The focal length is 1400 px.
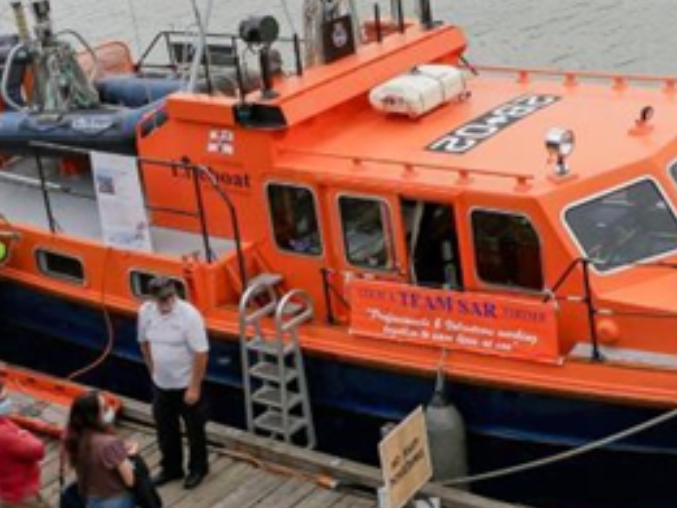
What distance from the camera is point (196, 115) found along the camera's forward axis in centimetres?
983

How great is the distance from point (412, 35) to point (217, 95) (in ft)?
5.27

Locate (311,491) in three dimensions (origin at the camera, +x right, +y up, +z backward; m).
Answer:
(-0.16, -1.44, -8.55)

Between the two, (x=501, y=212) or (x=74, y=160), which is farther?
(x=74, y=160)

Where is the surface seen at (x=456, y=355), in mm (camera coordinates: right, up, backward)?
(758, -646, -8871)

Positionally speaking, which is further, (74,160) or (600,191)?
(74,160)

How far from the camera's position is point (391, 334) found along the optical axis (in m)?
9.09

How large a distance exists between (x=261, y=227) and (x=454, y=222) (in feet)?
5.19

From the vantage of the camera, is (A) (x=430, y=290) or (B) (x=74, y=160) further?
(B) (x=74, y=160)

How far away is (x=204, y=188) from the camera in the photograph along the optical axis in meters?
10.1

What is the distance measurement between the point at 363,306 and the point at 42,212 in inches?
142

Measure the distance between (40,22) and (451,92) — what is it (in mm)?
4128

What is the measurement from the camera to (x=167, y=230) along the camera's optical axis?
10599 mm

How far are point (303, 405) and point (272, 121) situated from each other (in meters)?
1.89

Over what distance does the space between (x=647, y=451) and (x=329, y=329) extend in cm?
231

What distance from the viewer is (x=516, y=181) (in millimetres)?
8586

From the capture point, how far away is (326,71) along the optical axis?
9.84 meters

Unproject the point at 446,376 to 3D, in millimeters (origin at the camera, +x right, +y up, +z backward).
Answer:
(690, -776, -8851)

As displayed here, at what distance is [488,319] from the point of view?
866 cm

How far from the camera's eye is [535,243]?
28.1ft

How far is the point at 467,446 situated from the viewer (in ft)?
29.6
